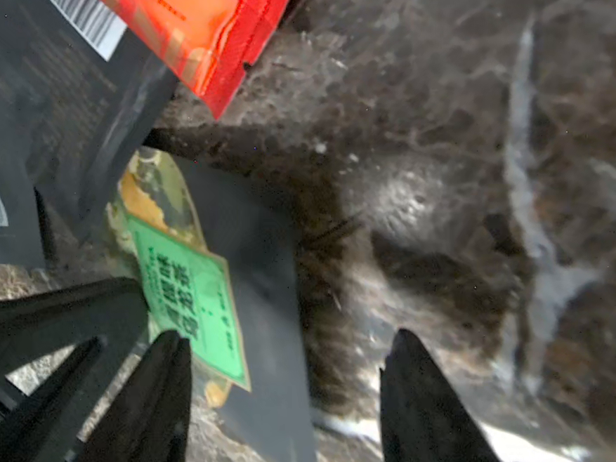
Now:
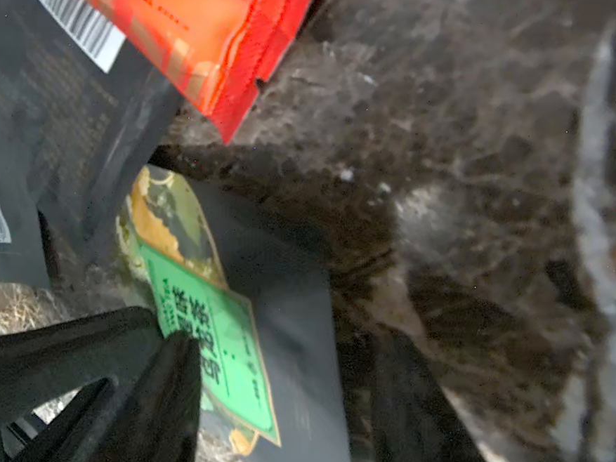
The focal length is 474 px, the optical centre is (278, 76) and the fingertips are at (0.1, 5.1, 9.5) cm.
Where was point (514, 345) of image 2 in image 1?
[460, 290]
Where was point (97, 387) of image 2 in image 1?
[87, 347]
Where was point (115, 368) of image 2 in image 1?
[104, 329]
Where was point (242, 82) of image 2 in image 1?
[231, 66]
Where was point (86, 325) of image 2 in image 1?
[77, 292]
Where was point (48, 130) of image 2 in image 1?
[49, 115]
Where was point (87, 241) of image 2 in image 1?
[83, 219]
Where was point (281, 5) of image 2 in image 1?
out of view
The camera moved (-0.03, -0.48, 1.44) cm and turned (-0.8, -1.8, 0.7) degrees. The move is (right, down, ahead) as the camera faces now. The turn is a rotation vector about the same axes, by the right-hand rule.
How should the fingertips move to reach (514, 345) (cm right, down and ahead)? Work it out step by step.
Match in image 1: (460, 290)
Lens distortion: small
With the camera's turn undone = (460, 290) rotated by (0.8, 1.8, -0.7) degrees = (479, 282)
Parallax in y = 282 - 345 = -63 px
Pixels from centre = 282 - 76 = 206 px
Depth = (focal length × move down - pixels from centre × move ahead) / parallax = (474 × (-0.48) - 206 × 1.44) / (-63) = (-227.52 - 296.64) / (-63) = -524.16 / (-63) = 8.3 cm
Right of the camera ≈ 4.2 cm
Down from the camera ≈ 4.4 cm
Offset = (right, down, depth) - fingertips = (4.2, 4.4, 8.3) - (0.1, 5.1, 9.5) = (4.1, -0.7, -1.2) cm
Between the fingers? maybe
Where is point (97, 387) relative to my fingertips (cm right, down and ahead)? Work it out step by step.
Match in image 1: (87, 347)
Lens distortion: small
With the camera's turn undone = (87, 347) rotated by (0.8, 1.8, -0.7) degrees = (109, 337)
Parallax in y = 337 - 387 = -50 px
Pixels from centre = 337 - 76 = 261 px
Depth = (focal length × move down - pixels from centre × move ahead) / parallax = (474 × (-0.48) - 261 × 1.44) / (-50) = (-227.52 - 375.84) / (-50) = -603.36 / (-50) = 12.1 cm
Right of the camera ≈ -4.6 cm
Down from the camera ≈ 7.4 cm
Offset = (right, down, depth) - fingertips = (-4.6, 7.4, 12.1) - (0.1, 5.1, 9.5) = (-4.7, 2.3, 2.6) cm
Between the fingers? no
